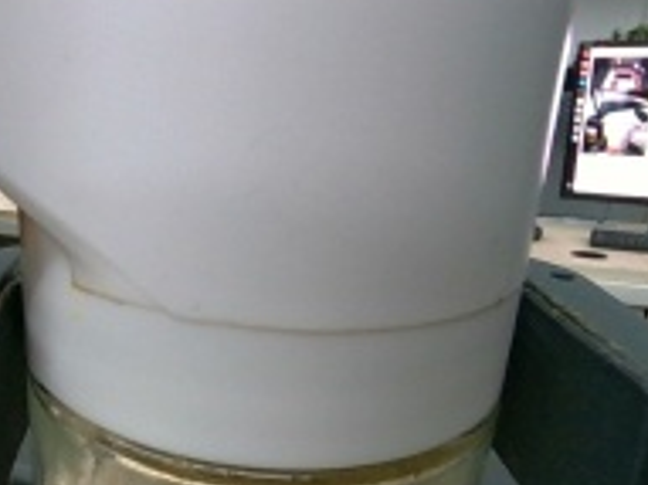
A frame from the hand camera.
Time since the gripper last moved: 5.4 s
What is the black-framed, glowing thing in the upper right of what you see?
A computer monitor
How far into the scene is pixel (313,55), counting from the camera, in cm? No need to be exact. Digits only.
5
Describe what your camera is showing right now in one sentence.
A large, smooth white cylindrical object with a shiny gold-toned band at its bottom fills most of the view, with dark gripper parts on either side and a desk with a lit monitor in the background at the right.
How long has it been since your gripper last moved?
My gripper last moved 5.4 seconds ago.
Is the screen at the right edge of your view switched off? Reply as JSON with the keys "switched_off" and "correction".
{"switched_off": false, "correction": "The screen is on and showing an image."}
